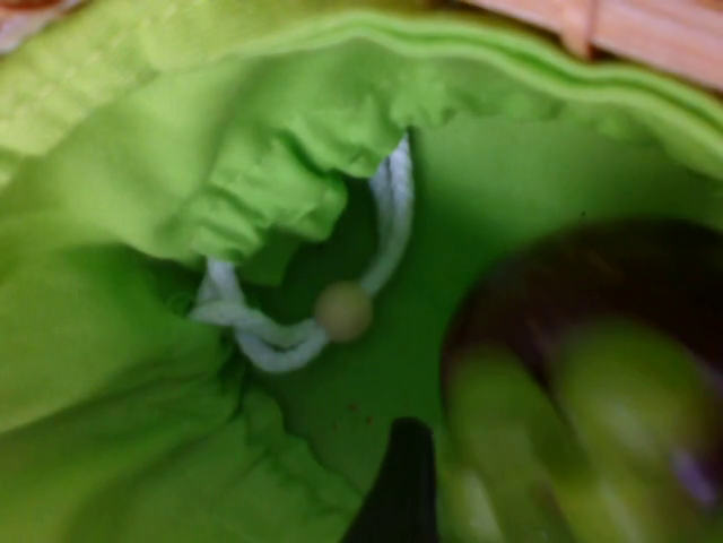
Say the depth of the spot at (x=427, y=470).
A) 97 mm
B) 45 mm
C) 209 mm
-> A
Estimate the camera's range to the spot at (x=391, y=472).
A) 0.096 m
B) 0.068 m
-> A
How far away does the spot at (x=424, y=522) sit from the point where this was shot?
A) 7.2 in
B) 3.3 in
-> B
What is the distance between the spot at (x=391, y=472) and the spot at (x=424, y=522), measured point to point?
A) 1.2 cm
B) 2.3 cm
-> A
